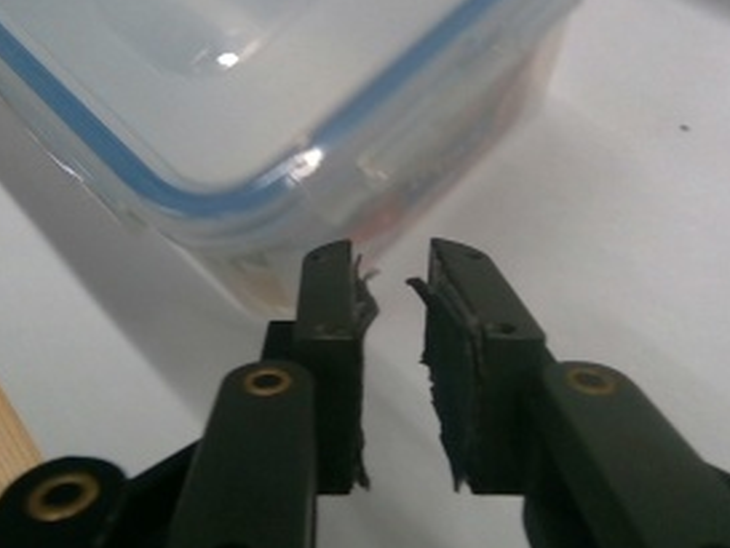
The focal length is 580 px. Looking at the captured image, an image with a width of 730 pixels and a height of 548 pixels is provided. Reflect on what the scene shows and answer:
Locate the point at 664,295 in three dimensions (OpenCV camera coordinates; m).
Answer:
(0.074, 0.005, 0.147)

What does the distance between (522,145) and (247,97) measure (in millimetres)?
89

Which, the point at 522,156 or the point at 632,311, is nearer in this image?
the point at 632,311

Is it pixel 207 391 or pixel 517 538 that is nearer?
pixel 517 538

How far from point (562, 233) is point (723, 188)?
0.04 m

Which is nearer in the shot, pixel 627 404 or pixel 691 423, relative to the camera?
pixel 627 404

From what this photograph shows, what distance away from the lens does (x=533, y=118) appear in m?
0.17

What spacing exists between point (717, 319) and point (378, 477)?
0.09 m

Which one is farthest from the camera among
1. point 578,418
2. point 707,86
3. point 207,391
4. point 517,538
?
point 707,86

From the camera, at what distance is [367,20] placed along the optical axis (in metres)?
0.20

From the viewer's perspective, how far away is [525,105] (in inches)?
6.91

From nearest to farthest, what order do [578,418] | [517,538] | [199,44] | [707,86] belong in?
[578,418]
[517,538]
[707,86]
[199,44]

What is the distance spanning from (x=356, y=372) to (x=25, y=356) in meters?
0.12

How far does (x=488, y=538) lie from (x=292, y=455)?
3.45 inches

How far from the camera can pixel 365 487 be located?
0.13 metres

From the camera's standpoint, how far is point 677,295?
14.7cm

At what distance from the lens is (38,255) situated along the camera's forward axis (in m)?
0.17

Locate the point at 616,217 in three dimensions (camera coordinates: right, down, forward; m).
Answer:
(0.067, -0.015, 0.157)

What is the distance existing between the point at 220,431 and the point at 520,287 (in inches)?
4.20

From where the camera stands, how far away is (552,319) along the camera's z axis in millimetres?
147

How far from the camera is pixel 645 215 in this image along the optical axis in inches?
6.17

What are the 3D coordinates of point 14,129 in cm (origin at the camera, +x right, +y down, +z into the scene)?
(-12.1, -5.0, 19.4)

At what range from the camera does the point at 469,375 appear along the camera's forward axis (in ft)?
0.26
